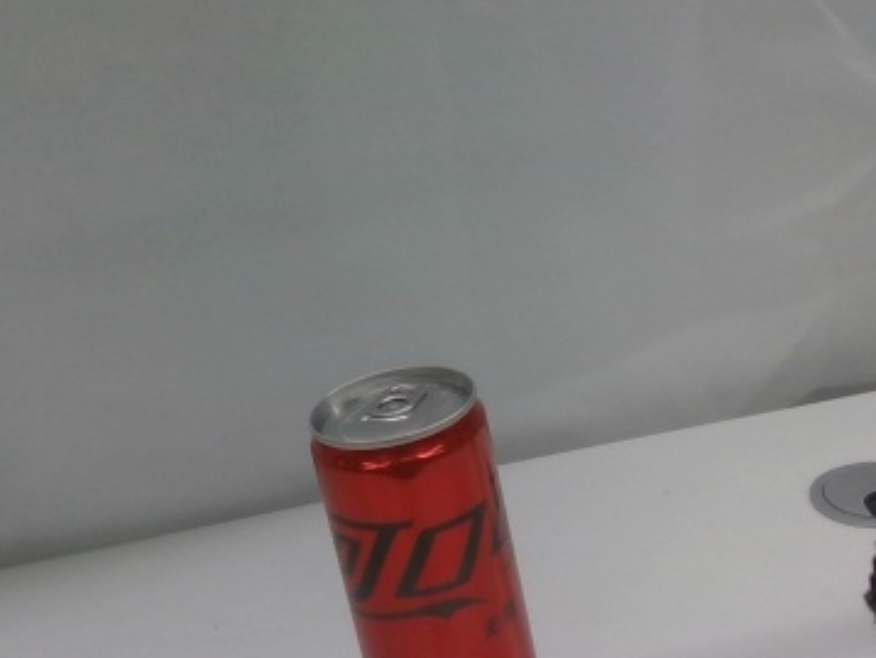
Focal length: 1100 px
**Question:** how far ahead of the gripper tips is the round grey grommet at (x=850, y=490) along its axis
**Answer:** approx. 337 mm

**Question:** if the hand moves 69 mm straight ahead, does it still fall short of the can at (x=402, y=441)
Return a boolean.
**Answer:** true

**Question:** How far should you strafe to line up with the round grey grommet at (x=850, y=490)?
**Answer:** right: 205 mm

